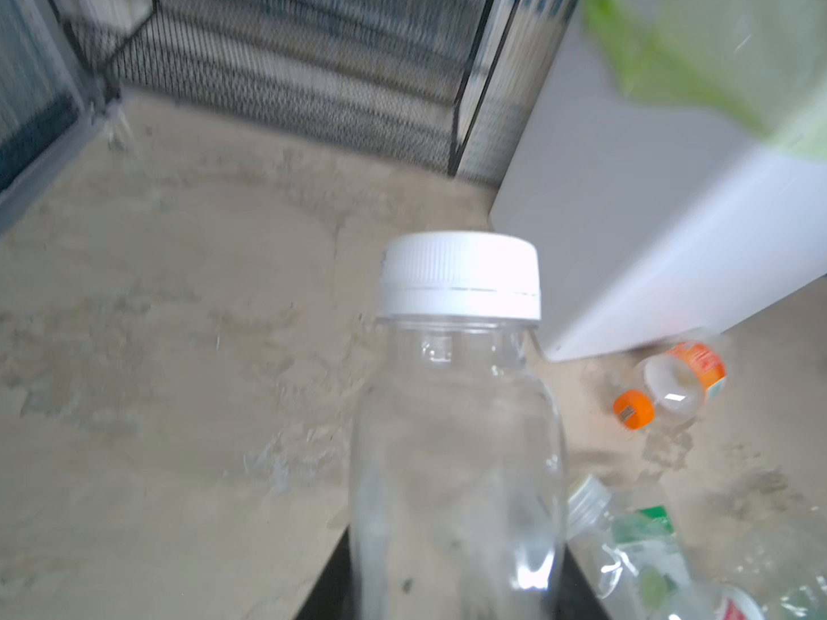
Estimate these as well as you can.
In a frame centered on the white cap seen at 445,273 with image x pointing right, is the x coordinate of the orange label seen at 695,354 negative or positive?
Answer:
Positive.
Suppose the camera faces due south. Is the white cap seen at 445,273 on the east or west side of the orange label seen at 695,354?
Answer:
East.
